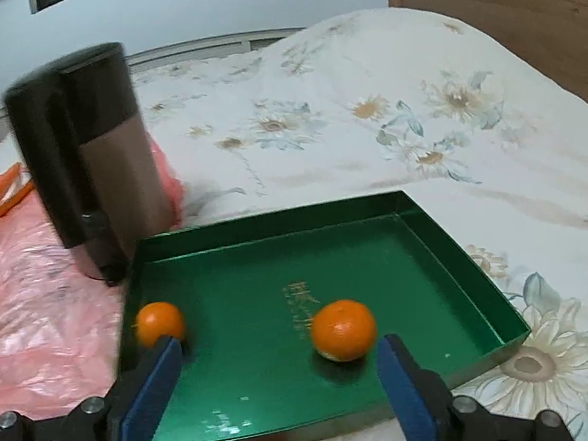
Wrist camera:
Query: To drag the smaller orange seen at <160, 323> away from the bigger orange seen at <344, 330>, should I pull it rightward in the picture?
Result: no
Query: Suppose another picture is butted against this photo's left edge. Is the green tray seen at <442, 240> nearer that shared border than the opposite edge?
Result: no
